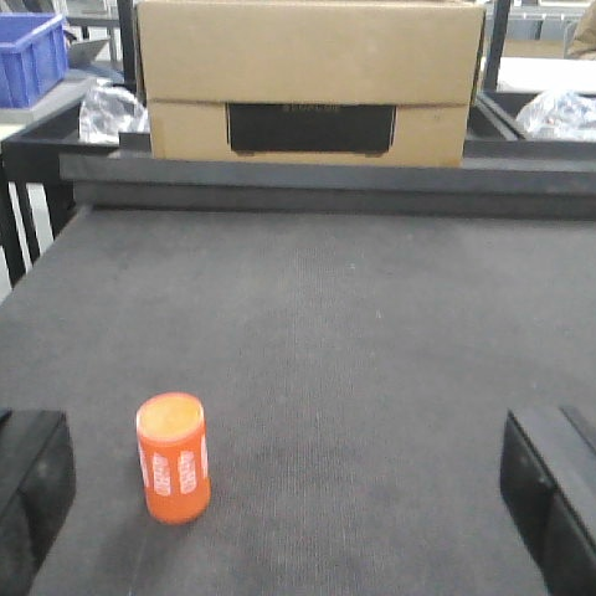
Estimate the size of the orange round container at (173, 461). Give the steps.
Physical size ~ 9.1 cm
Edges: (167, 393), (179, 522)
Apparent size = sqrt((179 - 167)**2 + (522 - 393)**2) = 130 px
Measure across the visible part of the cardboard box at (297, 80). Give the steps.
Physical size ~ 46.2 cm
Edges: (144, 78), (473, 84)
Apparent size = sqrt((473 - 144)**2 + (84 - 78)**2) = 329 px
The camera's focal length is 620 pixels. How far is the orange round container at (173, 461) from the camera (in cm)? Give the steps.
Distance from the camera = focal length * physical size / apparent size = 620 * 9.1 / 130 = 43.4 cm
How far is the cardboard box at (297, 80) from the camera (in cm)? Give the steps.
Distance from the camera = focal length * physical size / apparent size = 620 * 46.2 / 329 = 87.1 cm
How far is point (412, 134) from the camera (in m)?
0.915
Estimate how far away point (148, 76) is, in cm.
86.2
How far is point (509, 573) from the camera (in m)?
0.412
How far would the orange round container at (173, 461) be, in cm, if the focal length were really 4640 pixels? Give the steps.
Distance from the camera = focal length * physical size / apparent size = 4640 * 9.1 / 130 = 324.8 cm
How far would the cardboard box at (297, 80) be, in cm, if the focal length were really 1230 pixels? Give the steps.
Distance from the camera = focal length * physical size / apparent size = 1230 * 46.2 / 329 = 172.7 cm
